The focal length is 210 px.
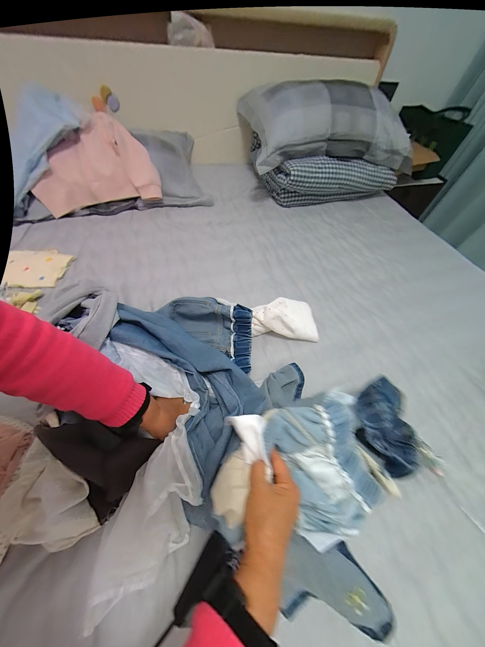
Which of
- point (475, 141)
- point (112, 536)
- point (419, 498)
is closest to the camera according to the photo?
point (112, 536)

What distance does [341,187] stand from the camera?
976 millimetres

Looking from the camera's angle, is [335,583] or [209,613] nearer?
[209,613]

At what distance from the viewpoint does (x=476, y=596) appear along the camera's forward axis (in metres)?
0.321

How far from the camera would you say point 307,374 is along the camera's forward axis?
0.519m

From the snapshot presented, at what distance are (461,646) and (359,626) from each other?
20.5 centimetres

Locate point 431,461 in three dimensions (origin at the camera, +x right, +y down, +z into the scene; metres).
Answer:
(0.365, 0.266, 0.400)

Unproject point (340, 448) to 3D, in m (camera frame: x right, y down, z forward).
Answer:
(0.156, 0.199, 0.331)

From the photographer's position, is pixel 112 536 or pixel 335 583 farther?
pixel 112 536

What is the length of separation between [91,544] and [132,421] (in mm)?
213

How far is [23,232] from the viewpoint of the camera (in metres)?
0.787

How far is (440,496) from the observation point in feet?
1.292

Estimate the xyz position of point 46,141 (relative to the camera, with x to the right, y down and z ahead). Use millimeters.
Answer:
(-729, -675, 771)

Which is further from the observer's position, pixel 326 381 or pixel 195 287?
pixel 195 287

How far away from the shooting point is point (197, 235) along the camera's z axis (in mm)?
804

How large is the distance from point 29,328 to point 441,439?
0.739m

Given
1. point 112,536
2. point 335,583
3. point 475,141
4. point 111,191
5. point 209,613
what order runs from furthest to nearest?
point 475,141 → point 111,191 → point 112,536 → point 335,583 → point 209,613

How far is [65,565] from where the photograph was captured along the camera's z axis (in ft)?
1.049

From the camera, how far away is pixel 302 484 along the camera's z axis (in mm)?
310

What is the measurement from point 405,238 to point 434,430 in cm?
77.6

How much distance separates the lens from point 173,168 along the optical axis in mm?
946

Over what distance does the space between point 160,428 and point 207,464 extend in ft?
0.348

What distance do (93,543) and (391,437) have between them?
0.566 meters
